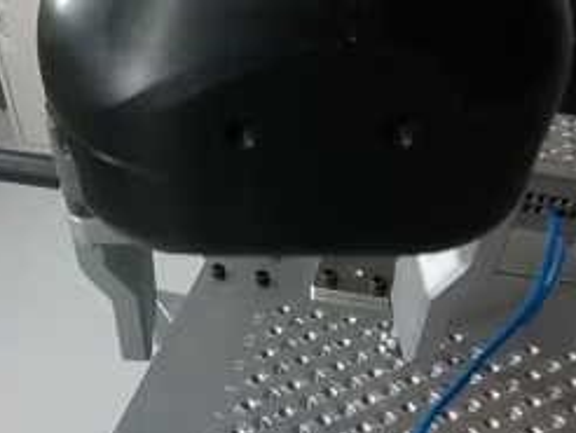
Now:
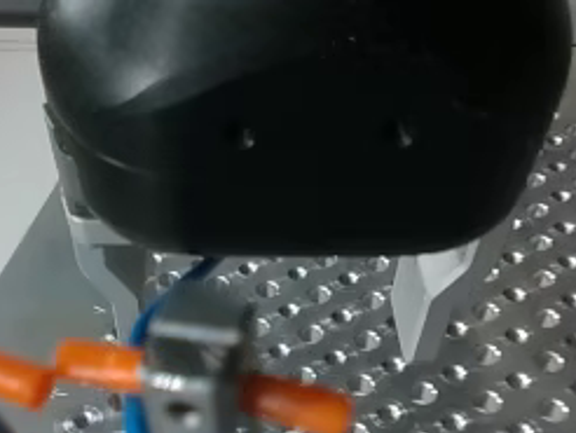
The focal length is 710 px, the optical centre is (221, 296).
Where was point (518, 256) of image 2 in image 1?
out of view
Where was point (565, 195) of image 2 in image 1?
out of view
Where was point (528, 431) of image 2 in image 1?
out of view
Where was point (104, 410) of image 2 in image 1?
out of view
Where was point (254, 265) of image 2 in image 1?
out of view
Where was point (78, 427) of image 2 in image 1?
out of view
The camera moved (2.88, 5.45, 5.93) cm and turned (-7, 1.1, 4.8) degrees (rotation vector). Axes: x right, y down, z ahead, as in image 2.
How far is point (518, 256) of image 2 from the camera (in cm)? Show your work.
In image 1: out of view, so can't triangulate
Depth by eye ≈ 27.8 cm
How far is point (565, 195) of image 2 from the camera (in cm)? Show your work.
In image 1: out of view, so can't triangulate
Depth by eye ≈ 29.9 cm
